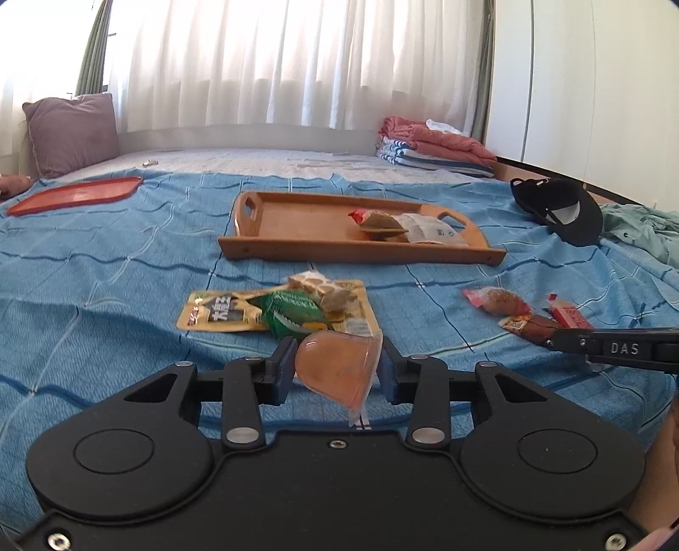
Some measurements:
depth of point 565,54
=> 89.7 cm
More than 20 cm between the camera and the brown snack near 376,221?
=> Yes
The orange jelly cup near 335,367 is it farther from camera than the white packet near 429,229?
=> No
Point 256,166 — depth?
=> 103.8 cm
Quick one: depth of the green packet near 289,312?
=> 21.2 cm
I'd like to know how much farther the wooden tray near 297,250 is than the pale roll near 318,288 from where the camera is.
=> 10.2 cm
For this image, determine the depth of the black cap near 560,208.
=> 74.0 cm
